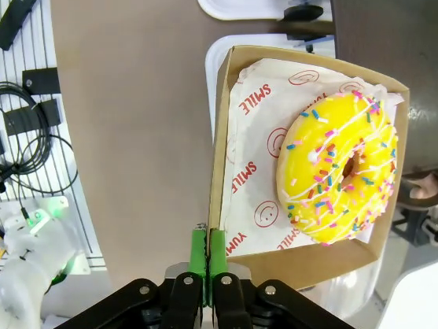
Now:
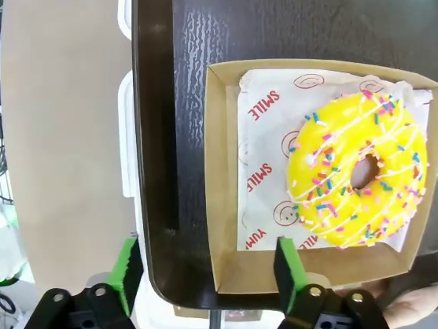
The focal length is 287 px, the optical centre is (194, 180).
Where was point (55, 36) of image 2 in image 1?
[122, 14]
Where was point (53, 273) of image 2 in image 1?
[128, 250]
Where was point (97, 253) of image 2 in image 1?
[180, 217]
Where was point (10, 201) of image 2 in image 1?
[52, 193]
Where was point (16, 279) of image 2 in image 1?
[65, 275]
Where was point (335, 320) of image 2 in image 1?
on the gripper
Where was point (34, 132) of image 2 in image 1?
[105, 108]
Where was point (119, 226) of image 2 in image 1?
[203, 185]
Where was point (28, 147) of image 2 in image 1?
[99, 124]
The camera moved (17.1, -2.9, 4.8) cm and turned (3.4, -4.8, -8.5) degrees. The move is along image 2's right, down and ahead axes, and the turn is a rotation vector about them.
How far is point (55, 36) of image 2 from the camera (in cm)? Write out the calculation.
In image 1: (122, 14)
Lens distortion: too large to triangulate
Depth: about 36.5 cm
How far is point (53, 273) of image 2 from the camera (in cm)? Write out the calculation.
In image 1: (128, 250)
Lens distortion: too large to triangulate
Depth: about 49.3 cm
